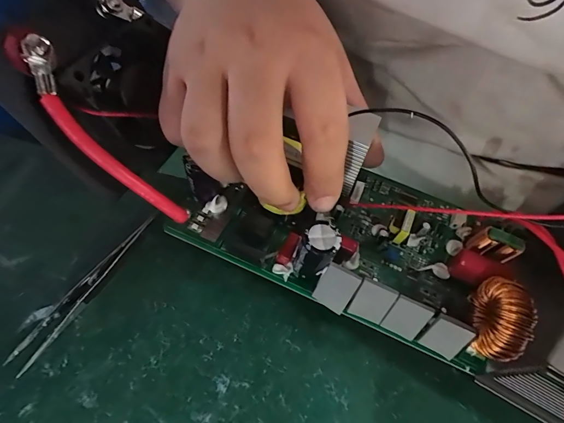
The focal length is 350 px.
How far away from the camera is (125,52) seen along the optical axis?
0.175 metres

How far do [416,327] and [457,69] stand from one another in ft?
0.486

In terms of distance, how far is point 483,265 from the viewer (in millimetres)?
186

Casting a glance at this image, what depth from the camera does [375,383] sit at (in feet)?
0.608

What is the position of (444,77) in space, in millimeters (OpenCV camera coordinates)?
(98, -80, 213)

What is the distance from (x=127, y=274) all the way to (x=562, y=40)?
0.251 m

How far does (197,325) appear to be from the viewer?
7.68 inches

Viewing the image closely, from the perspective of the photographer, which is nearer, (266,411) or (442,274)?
(266,411)

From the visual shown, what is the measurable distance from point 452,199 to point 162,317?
208 mm

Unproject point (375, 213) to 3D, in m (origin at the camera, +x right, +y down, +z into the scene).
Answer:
(0.058, 0.002, 0.219)

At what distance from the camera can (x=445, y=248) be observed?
210 mm

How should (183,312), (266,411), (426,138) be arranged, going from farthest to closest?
1. (426,138)
2. (183,312)
3. (266,411)

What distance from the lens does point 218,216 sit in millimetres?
210

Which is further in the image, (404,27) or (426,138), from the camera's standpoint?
(426,138)

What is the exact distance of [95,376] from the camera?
0.180 m

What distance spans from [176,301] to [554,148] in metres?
0.231

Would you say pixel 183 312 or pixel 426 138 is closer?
pixel 183 312

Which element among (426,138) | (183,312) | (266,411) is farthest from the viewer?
(426,138)

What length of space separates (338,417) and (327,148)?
13.3cm

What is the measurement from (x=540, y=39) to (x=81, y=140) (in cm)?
22.0

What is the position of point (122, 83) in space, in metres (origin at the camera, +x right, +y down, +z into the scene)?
(-0.078, -0.063, 0.174)

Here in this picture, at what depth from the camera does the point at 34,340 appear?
183mm

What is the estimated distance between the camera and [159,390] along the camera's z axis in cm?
17.9
